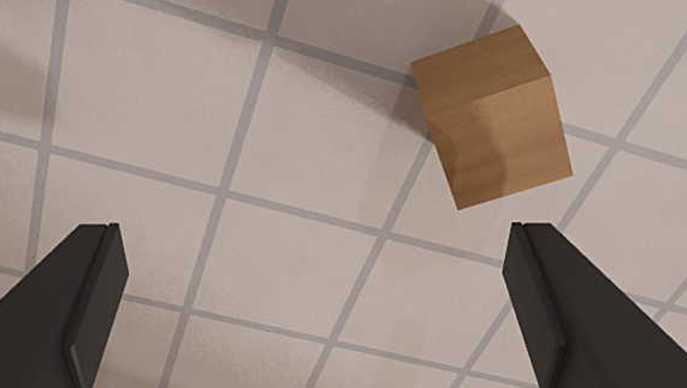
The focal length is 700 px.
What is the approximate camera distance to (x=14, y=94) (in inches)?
6.19

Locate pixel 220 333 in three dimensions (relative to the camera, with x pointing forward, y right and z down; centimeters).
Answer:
(20.5, -3.6, 4.1)

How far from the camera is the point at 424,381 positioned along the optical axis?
0.723ft

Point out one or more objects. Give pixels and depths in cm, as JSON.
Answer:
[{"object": "cube", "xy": [492, 117], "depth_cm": 13.6}]

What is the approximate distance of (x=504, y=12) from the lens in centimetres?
15.0

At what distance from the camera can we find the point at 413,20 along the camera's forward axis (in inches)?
5.91

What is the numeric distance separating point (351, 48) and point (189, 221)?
0.063 metres

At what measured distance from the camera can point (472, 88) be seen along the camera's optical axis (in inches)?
5.42

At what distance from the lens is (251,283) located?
0.194 m

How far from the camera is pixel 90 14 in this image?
14.7 cm

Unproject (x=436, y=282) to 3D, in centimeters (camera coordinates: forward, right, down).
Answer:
(19.6, 2.6, 2.5)

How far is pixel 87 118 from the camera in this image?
0.530ft
